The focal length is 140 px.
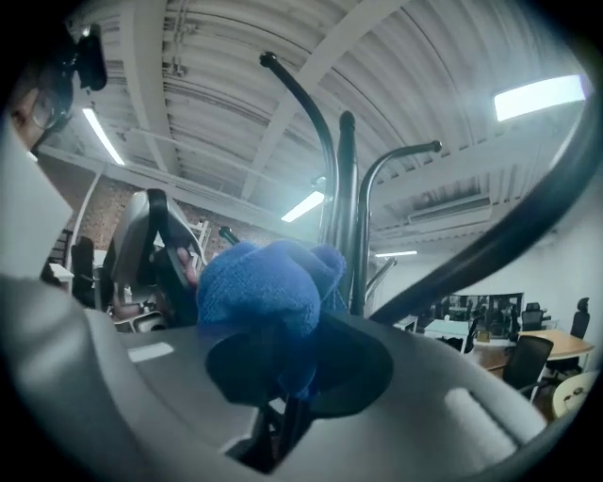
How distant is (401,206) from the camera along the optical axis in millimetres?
2340

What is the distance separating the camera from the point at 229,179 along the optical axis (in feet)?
8.216

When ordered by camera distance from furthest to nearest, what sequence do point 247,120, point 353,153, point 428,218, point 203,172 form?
point 203,172, point 428,218, point 247,120, point 353,153

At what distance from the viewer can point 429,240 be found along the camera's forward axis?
343.4 cm

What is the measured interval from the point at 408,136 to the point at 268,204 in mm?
2808

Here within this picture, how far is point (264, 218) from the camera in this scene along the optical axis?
10.399 ft

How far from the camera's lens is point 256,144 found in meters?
1.650

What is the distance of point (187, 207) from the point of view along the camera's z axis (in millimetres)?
2389

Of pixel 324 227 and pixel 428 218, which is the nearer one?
pixel 324 227

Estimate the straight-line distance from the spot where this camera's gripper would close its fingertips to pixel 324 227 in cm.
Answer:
7.8

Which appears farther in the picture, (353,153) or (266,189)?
(266,189)

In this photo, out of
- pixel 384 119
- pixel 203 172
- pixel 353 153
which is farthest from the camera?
pixel 203 172

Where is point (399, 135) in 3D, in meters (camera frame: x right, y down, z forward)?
(1.009, -1.112, 1.152)

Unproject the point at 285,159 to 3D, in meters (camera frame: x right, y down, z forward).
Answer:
(-0.279, -1.135, 1.869)

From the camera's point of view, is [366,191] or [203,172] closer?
[366,191]

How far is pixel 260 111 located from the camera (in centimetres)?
118.8

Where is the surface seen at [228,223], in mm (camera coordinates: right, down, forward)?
(-1621, -328, 2817)

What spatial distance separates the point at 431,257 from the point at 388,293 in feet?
6.026

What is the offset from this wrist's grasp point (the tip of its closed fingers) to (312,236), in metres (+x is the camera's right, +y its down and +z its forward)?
(0.216, -0.112, 3.682)

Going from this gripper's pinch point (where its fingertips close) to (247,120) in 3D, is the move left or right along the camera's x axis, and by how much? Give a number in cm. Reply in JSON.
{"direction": "left", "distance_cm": 65.2}

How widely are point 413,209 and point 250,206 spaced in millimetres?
3149

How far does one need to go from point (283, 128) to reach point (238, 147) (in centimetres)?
97.0

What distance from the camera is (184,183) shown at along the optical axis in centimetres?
204.7

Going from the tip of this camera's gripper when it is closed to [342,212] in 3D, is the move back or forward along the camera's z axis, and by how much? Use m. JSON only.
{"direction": "forward", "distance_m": 0.033}

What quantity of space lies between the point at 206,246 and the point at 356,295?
122.93 inches

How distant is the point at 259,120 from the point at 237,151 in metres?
0.678

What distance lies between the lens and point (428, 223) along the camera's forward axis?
2040 mm
